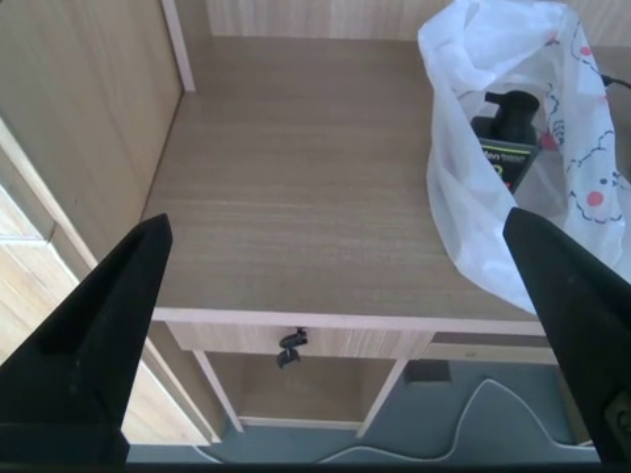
The bag at x=533, y=145 sits 39.6 centimetres from the camera.
Pixel x=141, y=111 lies at roughly 43.9 centimetres from the camera.
As the crow flies, the bag at x=533, y=145 to pixel x=242, y=88 is 36.2 centimetres.
